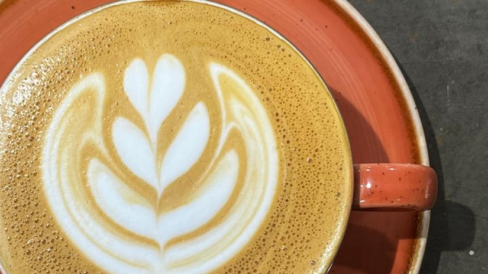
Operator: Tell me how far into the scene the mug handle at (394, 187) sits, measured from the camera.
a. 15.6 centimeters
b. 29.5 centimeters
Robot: a. 15.6 centimeters
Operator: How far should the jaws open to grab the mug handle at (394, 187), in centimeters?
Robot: 1.2 centimeters
